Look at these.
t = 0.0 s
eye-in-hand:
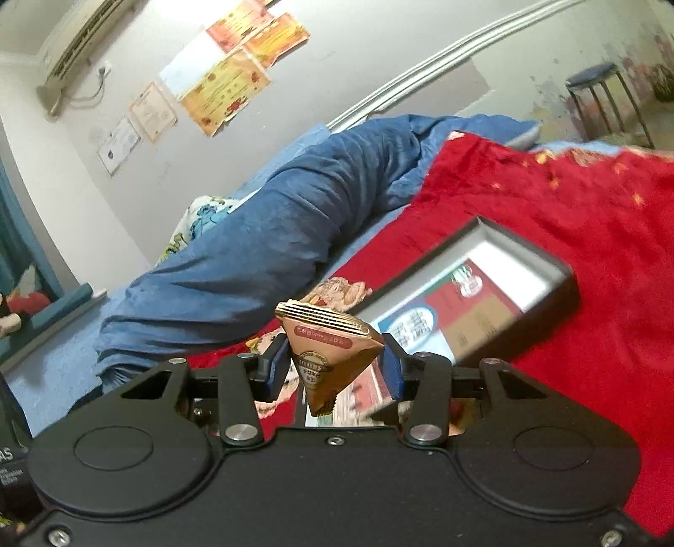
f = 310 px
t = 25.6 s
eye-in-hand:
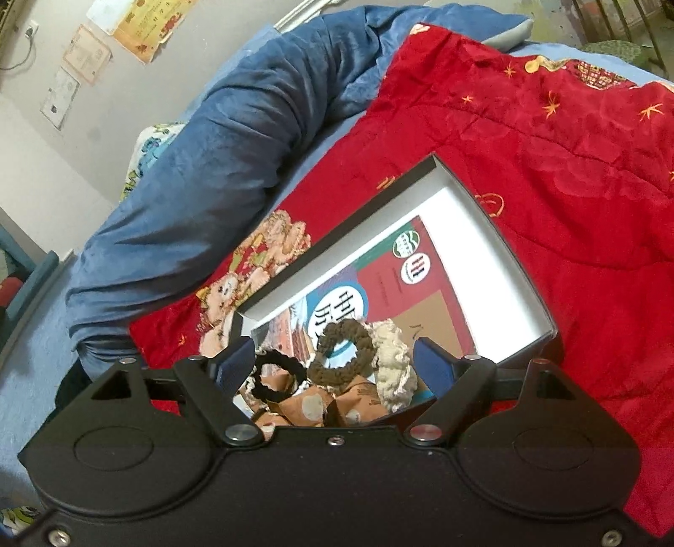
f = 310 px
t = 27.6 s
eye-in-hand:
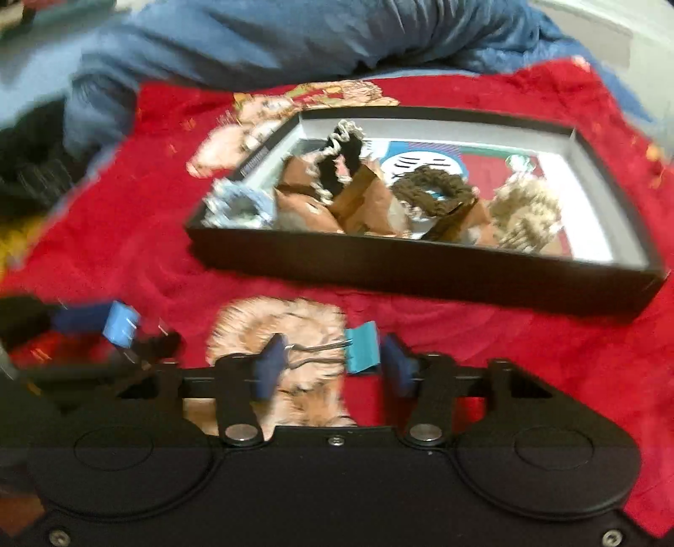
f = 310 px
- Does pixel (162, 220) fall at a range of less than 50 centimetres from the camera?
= Yes.
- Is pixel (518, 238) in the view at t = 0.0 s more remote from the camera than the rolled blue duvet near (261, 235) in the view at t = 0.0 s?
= No.
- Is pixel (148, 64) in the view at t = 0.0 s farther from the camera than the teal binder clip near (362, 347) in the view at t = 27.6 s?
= Yes.
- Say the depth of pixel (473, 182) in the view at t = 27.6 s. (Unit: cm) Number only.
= 24.2
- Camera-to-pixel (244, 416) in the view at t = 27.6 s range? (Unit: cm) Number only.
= 6.2
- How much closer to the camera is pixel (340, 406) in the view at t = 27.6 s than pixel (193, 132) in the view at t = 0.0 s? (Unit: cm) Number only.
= 109.6
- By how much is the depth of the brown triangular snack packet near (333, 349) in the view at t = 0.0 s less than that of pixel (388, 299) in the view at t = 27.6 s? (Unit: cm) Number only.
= 5.6
